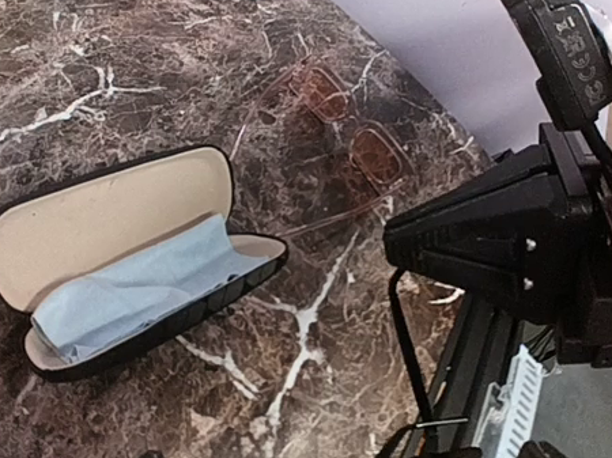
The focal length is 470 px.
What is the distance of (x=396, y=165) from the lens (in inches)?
18.19

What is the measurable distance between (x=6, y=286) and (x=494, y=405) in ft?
1.21

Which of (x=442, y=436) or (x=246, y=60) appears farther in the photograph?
(x=246, y=60)

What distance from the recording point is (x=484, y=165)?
1.911 feet

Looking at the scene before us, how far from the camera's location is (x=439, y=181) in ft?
1.63

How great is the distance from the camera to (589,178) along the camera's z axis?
0.16 metres

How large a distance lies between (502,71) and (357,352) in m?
0.49

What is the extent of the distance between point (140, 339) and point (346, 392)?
0.507 feet

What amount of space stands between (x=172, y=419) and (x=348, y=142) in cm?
30.1

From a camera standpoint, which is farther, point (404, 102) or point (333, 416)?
point (404, 102)

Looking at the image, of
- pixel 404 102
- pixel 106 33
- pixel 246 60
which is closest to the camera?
pixel 106 33

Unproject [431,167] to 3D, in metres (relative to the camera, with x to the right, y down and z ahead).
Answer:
(0.138, -0.068, 0.499)

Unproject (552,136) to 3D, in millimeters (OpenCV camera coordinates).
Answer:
(108, -41, 182)

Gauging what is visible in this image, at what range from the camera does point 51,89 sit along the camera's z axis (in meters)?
0.29

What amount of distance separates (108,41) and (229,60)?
11.4 centimetres

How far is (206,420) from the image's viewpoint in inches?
9.44

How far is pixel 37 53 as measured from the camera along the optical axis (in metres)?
0.29

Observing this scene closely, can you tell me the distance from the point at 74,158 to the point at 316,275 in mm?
186

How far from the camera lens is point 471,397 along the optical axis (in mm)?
355

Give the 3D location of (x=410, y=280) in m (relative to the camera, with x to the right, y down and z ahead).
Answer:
(0.088, 0.044, 0.387)

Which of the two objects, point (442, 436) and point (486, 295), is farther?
point (442, 436)

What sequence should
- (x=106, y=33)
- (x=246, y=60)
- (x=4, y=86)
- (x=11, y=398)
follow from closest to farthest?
(x=11, y=398) → (x=4, y=86) → (x=106, y=33) → (x=246, y=60)

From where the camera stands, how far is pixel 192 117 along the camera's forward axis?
347 millimetres
